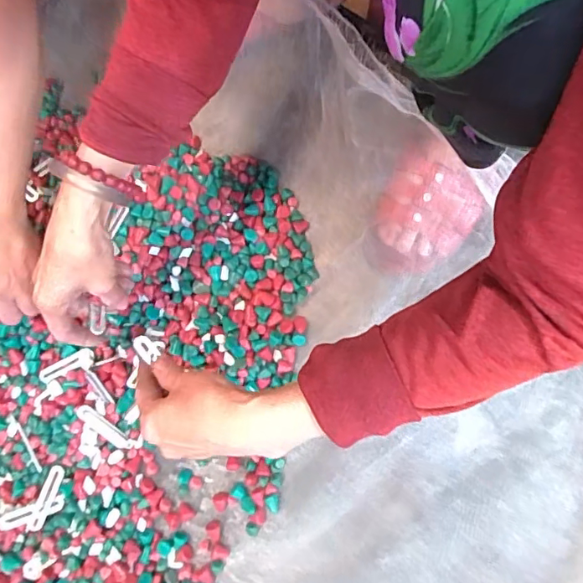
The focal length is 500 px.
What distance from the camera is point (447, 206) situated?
18.92 inches

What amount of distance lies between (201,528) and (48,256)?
0.30 meters

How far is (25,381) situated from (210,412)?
301mm

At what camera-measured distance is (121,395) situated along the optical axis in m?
0.54

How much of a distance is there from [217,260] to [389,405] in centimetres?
28.4

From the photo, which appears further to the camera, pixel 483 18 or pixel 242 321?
pixel 242 321

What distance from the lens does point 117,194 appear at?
1.246 feet

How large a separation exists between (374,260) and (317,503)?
234 millimetres

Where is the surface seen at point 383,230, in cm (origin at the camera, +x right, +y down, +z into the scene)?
(9.5, -6.5, 50.2)

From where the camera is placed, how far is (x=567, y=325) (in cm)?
24.9

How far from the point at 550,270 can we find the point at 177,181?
16.80 inches

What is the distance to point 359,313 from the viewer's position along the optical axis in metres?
0.49

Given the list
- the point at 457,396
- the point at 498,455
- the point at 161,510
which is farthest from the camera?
the point at 161,510

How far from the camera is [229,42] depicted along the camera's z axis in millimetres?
363

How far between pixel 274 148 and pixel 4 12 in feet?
0.90

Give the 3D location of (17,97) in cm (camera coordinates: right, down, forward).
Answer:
(-23.1, -16.6, 41.4)

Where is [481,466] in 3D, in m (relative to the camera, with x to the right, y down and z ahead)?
(0.175, 0.157, 0.474)

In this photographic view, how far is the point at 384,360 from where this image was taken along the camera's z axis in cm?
30.1

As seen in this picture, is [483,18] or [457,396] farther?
[457,396]

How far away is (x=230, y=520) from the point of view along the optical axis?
1.692 feet

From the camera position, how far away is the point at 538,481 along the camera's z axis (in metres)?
0.47

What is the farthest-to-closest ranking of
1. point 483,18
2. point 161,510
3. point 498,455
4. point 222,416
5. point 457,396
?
point 161,510 > point 498,455 > point 222,416 > point 457,396 > point 483,18

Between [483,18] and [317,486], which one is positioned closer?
[483,18]
